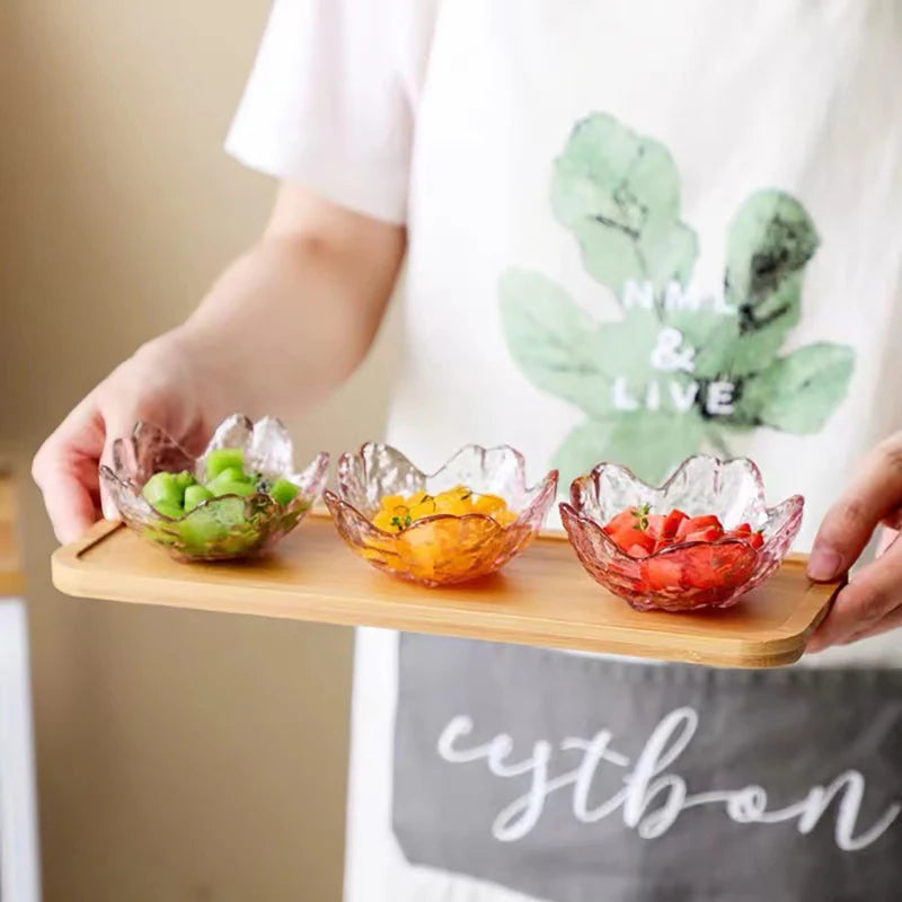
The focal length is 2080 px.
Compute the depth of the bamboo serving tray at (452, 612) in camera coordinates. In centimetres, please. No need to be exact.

93 centimetres

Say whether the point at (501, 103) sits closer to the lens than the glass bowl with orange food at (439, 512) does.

no

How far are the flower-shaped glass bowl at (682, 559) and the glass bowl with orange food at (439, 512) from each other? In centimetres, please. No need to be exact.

13 centimetres

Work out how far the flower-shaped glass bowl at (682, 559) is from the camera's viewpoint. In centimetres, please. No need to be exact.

93 centimetres

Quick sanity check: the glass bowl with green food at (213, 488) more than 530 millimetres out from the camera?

yes

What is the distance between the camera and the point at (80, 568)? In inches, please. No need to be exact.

38 inches

